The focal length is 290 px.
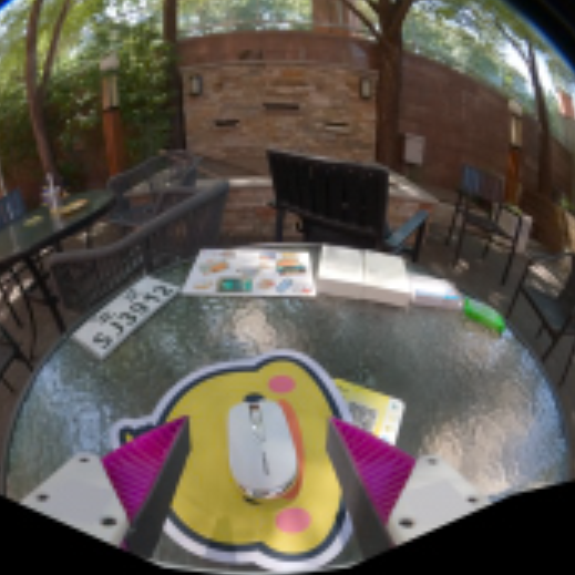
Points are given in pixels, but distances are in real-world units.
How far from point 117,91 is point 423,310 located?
359.2cm

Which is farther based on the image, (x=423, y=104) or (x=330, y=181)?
(x=423, y=104)

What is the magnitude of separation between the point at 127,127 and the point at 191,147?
3.391 ft

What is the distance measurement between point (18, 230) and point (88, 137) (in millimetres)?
3144

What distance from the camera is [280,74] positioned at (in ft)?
10.16

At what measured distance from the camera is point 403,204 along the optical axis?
7.404 feet

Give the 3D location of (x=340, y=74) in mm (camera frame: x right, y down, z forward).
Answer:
(811, -2917, 3097)

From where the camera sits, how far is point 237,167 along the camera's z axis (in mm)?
3816

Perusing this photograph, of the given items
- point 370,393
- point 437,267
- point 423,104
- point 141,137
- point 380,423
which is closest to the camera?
point 380,423

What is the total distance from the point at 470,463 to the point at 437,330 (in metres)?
0.22

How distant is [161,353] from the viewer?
332 millimetres

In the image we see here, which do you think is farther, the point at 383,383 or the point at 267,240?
the point at 267,240

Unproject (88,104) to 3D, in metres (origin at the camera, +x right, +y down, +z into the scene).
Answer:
(-2.487, -2.536, 2.520)

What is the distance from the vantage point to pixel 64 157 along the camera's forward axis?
2.99m

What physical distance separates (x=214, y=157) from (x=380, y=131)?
2.37 meters

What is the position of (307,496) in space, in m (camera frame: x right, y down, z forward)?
(0.022, 0.177, 0.201)

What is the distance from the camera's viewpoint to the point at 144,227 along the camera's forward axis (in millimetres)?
618

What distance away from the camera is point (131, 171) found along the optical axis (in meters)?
1.71

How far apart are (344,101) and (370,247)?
3.40 meters

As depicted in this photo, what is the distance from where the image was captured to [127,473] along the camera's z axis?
8.3 cm

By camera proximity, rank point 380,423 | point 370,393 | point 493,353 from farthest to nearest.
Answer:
point 493,353 → point 370,393 → point 380,423

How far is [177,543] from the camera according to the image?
0.493ft

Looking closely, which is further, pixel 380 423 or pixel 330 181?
pixel 330 181
